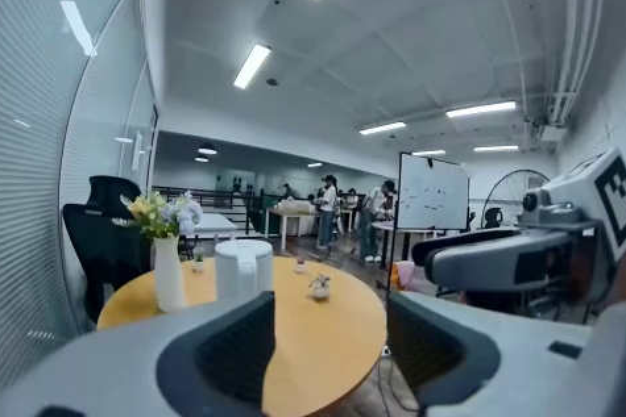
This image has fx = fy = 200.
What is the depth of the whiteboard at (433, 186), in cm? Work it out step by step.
Physical span ≈ 80.1 cm
Edges: (430, 229), (436, 160)
Span in pixels = √((436 − 430)² + (229 − 160)²) = 69 px
Depth = focal length × physical span / span in pixels = 200 × 80.1 / 69 = 232.2 cm
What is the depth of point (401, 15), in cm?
198.9
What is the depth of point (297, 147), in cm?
444.9
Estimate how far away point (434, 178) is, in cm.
216.6
